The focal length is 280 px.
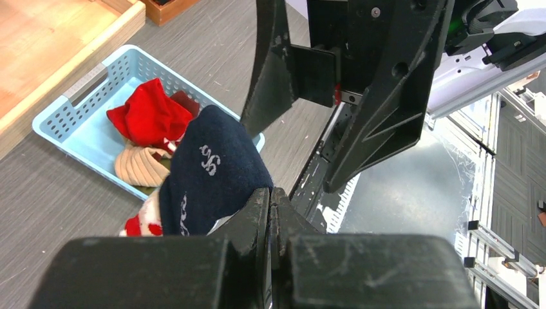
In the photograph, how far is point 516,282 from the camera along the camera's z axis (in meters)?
0.752

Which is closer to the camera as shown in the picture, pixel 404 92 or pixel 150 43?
pixel 404 92

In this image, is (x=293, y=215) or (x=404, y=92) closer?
(x=293, y=215)

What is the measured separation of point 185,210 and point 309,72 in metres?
0.145

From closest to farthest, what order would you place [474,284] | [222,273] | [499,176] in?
[222,273], [474,284], [499,176]

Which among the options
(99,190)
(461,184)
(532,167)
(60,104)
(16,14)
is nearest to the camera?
(60,104)

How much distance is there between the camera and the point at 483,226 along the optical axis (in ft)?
2.543

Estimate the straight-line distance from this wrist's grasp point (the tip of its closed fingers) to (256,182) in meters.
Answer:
0.010

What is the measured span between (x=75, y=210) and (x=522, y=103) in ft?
5.078

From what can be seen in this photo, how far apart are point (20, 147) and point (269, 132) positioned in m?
0.440

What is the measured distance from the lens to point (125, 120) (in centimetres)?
44.2

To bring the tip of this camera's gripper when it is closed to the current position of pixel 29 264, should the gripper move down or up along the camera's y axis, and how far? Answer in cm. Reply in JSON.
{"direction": "down", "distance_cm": 13.7}

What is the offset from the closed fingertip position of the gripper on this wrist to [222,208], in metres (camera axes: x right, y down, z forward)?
(-0.025, 0.011, 0.003)

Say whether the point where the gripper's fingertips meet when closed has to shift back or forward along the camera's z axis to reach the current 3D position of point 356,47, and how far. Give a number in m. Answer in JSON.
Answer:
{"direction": "forward", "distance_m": 0.041}

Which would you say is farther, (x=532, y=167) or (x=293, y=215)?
(x=532, y=167)

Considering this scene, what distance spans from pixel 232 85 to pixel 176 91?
156 millimetres

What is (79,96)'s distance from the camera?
1.404ft

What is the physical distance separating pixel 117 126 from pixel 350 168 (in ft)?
1.338

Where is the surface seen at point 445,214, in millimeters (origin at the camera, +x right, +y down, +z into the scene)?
(479, 162, 766)

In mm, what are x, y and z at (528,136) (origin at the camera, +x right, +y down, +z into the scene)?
(1054, -83, 1133)

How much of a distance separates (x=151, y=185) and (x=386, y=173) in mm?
569

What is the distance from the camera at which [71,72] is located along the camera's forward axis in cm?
45.5

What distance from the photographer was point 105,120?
0.494 meters

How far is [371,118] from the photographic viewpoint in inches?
6.20

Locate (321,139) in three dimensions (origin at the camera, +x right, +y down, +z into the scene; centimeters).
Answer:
(12.0, -4.2, 68.5)

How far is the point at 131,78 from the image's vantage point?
53.4 centimetres

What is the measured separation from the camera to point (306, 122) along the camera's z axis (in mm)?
687
